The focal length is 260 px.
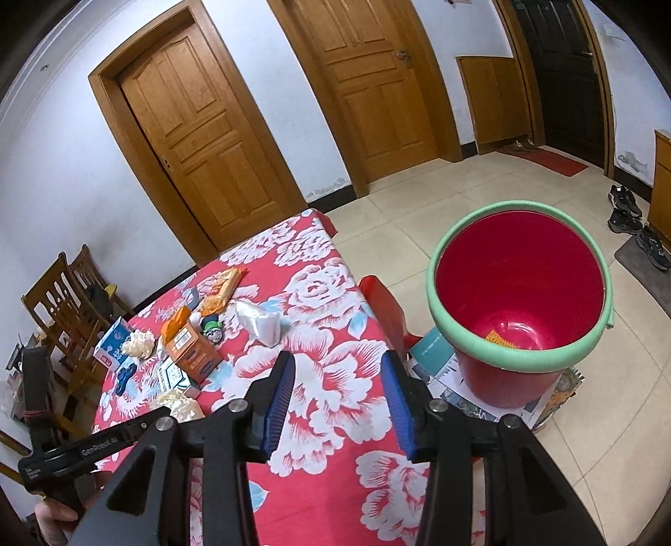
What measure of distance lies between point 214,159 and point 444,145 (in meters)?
1.83

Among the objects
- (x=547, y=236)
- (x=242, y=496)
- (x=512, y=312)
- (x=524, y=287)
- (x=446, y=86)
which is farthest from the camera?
(x=446, y=86)

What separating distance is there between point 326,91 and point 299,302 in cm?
163.6

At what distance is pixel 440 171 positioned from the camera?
1.71m

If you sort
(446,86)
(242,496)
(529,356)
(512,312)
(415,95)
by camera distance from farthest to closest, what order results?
(415,95), (446,86), (512,312), (529,356), (242,496)

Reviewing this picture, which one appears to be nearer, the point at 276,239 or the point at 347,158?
the point at 276,239

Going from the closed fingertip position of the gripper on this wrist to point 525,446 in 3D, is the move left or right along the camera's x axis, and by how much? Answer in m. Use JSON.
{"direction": "right", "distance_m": 0.056}

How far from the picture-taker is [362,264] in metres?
1.24

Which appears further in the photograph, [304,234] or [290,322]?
[304,234]

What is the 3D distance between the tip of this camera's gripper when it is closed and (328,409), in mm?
84

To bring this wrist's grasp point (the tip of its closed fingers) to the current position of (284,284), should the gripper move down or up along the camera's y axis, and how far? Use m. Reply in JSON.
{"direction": "up", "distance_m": 0.046}

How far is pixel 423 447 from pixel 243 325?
25.8 cm

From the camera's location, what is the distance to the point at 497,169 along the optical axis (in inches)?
57.52

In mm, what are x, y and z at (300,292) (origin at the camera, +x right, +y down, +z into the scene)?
(-45, 0, 318)

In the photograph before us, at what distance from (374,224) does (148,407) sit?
1406 mm

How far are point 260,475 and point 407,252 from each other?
114.6 centimetres

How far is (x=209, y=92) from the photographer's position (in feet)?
4.11

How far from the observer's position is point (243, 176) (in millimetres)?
1728

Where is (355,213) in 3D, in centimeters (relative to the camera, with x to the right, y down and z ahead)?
(12.5, -52.8, 167.0)

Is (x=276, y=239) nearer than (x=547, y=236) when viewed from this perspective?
No

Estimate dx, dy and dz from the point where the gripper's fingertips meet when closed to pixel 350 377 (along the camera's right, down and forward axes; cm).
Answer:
(1.1, 3.4, 7.6)

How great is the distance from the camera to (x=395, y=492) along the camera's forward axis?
126mm

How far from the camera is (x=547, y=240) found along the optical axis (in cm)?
27.6

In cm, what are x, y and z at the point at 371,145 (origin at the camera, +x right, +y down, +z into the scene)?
(27.3, -114.5, 176.8)

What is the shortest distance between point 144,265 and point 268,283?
202.1cm

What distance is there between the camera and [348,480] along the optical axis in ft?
0.47

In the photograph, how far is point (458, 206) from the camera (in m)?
1.31
